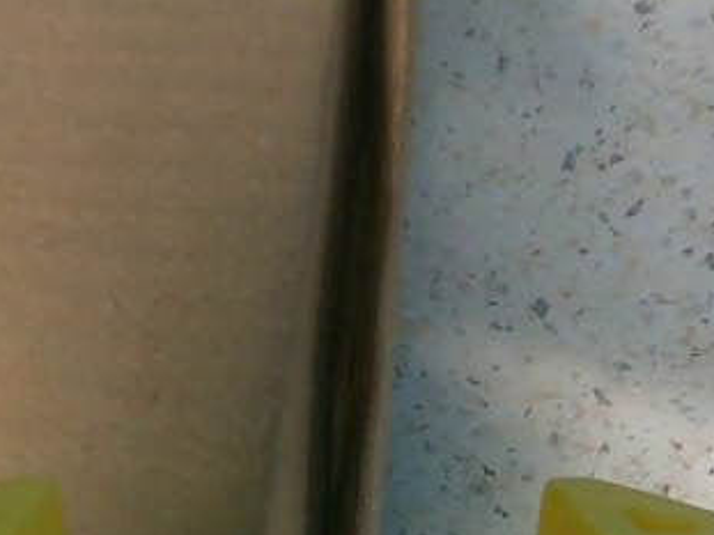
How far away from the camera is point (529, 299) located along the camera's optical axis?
19.0 cm

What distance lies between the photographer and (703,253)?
18.7 centimetres

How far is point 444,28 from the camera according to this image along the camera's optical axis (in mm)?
196

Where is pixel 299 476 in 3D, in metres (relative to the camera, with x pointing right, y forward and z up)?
(-0.010, 0.148, -0.034)

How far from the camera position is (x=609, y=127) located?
191mm

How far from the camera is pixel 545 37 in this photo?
19.4cm

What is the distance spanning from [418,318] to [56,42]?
0.304 feet

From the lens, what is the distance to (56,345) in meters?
0.135

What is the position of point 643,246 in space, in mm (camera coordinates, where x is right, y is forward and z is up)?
(58, 189, 5)

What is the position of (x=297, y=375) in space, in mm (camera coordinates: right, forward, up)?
(-9, 138, -16)

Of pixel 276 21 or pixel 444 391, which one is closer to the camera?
pixel 276 21

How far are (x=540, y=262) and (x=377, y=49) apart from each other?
59 mm

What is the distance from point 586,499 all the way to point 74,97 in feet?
0.327

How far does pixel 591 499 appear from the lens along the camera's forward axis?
86 mm

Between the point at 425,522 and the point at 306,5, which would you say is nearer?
the point at 306,5

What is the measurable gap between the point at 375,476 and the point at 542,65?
3.64 inches

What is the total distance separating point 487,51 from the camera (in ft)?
0.640

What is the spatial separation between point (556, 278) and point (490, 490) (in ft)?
0.147

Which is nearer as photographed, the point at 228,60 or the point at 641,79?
the point at 228,60

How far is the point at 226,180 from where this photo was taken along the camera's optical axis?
137 millimetres
